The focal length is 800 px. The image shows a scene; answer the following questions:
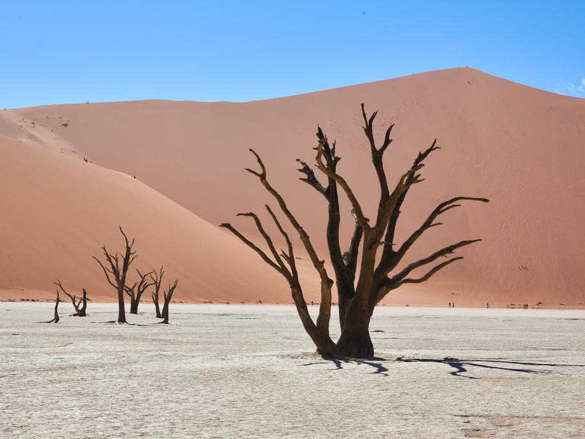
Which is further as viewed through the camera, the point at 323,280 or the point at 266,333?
the point at 266,333

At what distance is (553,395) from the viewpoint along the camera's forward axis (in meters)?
7.01

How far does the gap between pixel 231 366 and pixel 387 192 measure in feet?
9.96

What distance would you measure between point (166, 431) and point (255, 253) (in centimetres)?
4797

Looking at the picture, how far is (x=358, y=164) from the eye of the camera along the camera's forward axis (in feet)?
234

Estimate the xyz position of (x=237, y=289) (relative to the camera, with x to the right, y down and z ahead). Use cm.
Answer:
(-311, 397, 4546)

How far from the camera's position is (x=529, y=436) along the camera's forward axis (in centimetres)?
510

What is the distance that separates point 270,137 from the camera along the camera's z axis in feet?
252

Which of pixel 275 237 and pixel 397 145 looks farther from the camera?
pixel 397 145

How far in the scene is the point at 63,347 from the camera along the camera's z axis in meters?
11.7

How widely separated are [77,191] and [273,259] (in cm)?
1454

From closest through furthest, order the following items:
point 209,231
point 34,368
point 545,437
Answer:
point 545,437 < point 34,368 < point 209,231

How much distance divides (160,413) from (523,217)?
6166 centimetres

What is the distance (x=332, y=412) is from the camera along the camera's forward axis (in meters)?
6.06

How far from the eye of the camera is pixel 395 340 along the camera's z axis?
49.0 feet

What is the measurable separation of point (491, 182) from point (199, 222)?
2727 centimetres

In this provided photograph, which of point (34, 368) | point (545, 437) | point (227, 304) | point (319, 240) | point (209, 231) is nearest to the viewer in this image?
point (545, 437)

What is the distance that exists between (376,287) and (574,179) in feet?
200

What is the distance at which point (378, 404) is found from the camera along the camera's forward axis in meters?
6.44

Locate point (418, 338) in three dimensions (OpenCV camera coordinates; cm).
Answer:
(245, 230, 1565)

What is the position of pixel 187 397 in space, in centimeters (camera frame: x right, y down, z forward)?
(-88, 150, 674)

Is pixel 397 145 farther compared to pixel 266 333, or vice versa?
pixel 397 145

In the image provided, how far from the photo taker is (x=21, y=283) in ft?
125
